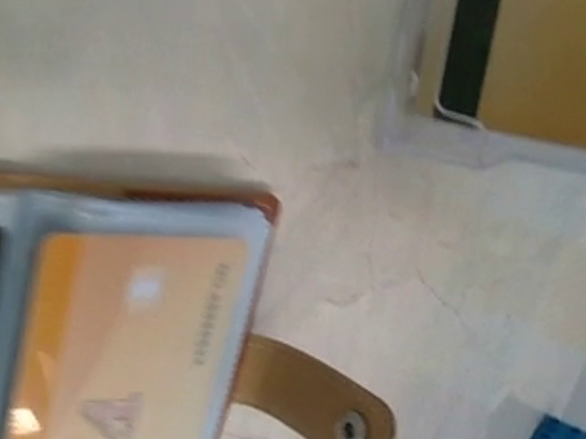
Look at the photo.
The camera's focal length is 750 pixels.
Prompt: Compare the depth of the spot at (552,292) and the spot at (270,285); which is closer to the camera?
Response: The spot at (270,285)

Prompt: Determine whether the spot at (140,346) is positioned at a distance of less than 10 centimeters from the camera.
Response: No

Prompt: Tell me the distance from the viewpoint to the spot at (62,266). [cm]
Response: 13 centimeters

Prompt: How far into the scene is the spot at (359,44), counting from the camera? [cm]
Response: 21 centimeters

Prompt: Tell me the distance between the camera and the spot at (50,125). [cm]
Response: 14 centimeters

